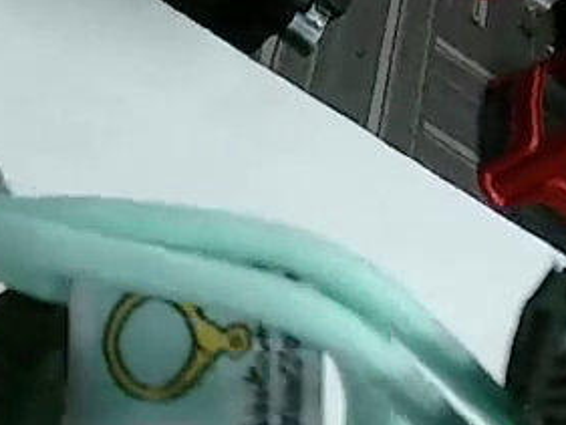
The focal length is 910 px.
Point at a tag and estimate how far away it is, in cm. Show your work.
Pixel: (186, 395)
Edge pixels: (70, 380), (321, 398)
Apparent span = sqrt((321 - 70)**2 + (398 - 380)**2) = 252 px
Real span ~ 3.0 cm
Depth = focal length * real span / apparent span = 910 * 3.0 / 252 = 10.8 cm
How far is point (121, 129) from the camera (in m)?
0.481
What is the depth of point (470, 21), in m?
1.983
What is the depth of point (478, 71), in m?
1.908
